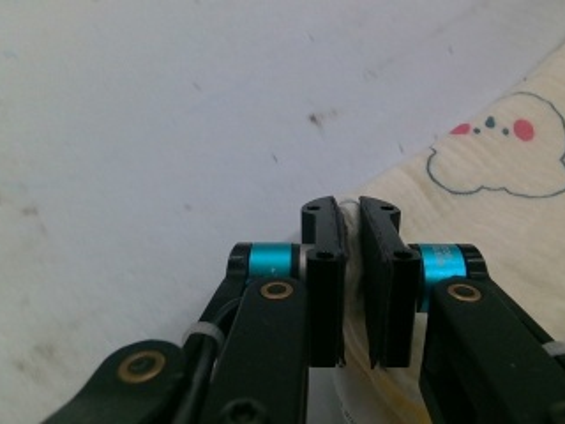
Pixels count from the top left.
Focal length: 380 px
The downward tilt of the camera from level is 58°.
